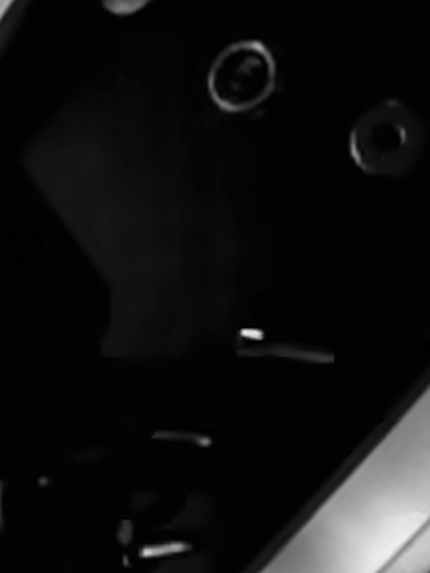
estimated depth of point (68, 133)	21.4 centimeters
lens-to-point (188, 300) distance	19.0 centimeters
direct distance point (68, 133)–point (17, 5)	6.3 centimeters
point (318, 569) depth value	17.6 centimeters
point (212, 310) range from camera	18.7 centimeters
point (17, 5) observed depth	24.2 centimeters
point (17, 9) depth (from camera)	24.1 centimeters
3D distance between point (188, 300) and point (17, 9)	12.3 centimeters
